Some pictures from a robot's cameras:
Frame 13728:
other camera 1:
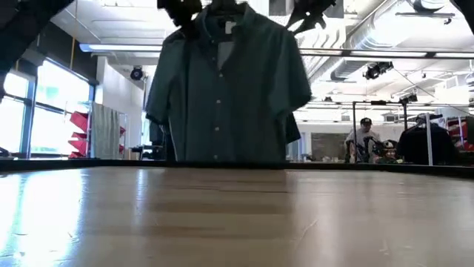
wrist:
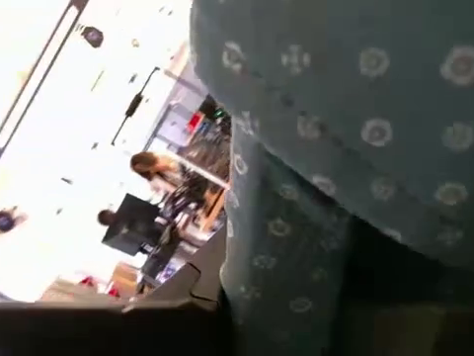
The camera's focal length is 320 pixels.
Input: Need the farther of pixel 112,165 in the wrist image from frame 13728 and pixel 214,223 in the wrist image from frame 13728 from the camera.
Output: pixel 112,165 in the wrist image from frame 13728
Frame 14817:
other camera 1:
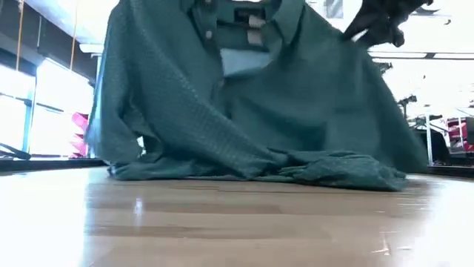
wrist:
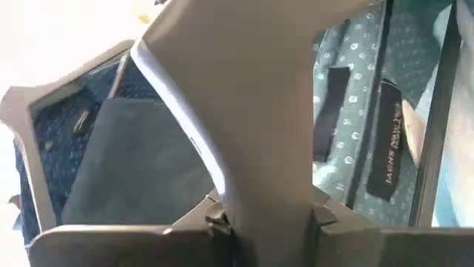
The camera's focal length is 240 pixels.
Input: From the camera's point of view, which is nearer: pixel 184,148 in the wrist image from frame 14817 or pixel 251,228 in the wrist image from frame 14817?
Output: pixel 251,228 in the wrist image from frame 14817
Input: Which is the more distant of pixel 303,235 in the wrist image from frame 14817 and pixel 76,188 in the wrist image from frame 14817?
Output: pixel 76,188 in the wrist image from frame 14817
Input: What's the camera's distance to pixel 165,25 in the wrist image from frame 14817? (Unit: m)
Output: 0.06 metres
